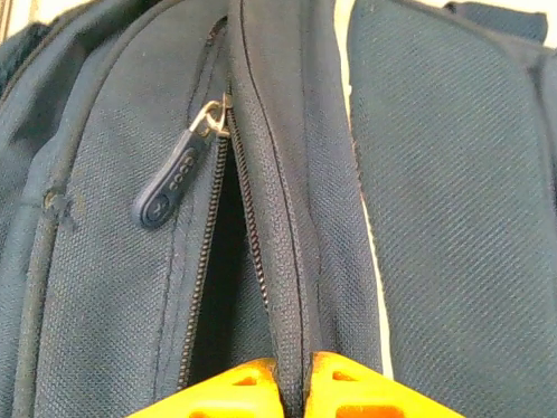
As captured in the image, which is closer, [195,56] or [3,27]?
[195,56]

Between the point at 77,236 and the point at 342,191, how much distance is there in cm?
7.4

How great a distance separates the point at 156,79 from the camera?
0.138 metres

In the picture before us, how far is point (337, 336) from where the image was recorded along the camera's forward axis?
116mm

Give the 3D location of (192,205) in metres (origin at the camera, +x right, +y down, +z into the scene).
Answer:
(-0.024, -0.001, 0.126)

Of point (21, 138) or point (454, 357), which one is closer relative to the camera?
point (454, 357)

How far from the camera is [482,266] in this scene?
0.147 m

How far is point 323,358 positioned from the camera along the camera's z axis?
87mm

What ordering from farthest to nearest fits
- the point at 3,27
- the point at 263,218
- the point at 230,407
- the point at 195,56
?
the point at 3,27 > the point at 195,56 > the point at 263,218 > the point at 230,407

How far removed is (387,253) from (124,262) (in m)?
0.079

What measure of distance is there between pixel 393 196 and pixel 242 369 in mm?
88

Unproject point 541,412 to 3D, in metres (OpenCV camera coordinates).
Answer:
(0.082, 0.063, 0.132)

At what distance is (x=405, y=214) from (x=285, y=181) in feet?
0.215

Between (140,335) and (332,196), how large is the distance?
0.066 metres

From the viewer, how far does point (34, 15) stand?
261 mm

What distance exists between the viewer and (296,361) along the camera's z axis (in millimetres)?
82

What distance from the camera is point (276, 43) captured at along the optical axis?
0.463 ft

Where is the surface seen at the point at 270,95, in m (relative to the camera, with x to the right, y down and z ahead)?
(-0.002, -0.031, 0.120)

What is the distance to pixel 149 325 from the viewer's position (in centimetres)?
11.4

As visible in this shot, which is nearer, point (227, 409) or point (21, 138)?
point (227, 409)

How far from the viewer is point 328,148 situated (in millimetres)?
139

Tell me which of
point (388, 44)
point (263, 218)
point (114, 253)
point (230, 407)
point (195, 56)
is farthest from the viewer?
point (388, 44)
